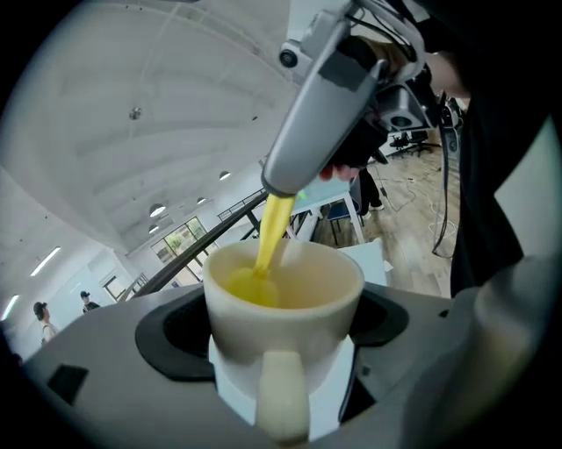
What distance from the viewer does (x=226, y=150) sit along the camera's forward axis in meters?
5.351

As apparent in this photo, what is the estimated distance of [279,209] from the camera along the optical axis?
0.250 ft

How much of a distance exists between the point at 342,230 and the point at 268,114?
5065 millimetres

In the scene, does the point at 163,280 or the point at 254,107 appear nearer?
the point at 163,280

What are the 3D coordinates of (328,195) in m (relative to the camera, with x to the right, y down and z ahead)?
(0.455, -0.223, 1.141)

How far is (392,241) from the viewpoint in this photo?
1145 mm

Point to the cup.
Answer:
(282, 302)

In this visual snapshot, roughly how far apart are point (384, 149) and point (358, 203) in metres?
4.607

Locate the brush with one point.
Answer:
(260,253)

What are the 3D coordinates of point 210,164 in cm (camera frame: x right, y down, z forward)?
(-328.8, -266.1, 565.6)

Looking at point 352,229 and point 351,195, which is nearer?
point 351,195

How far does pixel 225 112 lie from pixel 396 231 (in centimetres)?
488.7

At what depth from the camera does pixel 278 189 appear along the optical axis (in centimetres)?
6.9

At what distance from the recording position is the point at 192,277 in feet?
19.290

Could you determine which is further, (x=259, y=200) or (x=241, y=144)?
(x=241, y=144)

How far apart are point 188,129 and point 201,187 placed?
4.038 metres

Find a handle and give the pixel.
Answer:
[284, 398]

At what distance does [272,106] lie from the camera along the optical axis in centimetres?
408.3

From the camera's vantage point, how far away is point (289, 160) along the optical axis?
59mm

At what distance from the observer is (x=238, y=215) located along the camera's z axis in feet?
3.760
